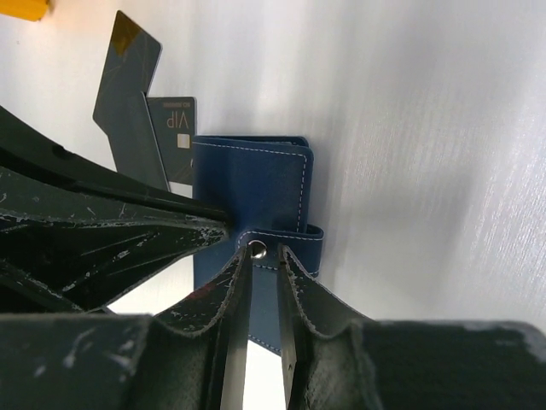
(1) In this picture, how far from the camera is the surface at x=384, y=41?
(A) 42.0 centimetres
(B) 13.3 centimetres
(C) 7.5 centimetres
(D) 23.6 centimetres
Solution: (B)
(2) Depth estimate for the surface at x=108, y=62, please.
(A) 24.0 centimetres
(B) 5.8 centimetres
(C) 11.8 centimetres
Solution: (A)
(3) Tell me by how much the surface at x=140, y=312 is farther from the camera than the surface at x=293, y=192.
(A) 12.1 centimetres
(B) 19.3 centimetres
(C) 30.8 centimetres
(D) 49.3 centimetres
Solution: (A)
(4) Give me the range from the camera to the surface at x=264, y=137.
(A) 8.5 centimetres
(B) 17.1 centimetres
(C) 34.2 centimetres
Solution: (B)
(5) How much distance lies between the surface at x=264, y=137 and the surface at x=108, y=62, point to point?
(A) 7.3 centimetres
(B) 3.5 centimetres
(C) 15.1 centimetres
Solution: (C)
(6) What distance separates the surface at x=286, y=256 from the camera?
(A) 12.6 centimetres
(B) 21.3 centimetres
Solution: (A)
